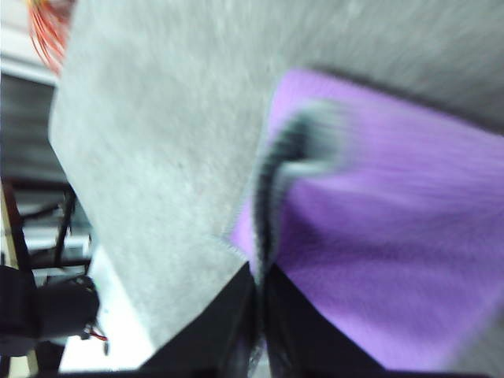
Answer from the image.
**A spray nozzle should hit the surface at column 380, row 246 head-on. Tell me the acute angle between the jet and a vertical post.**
13°

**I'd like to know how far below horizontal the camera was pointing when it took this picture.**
42°

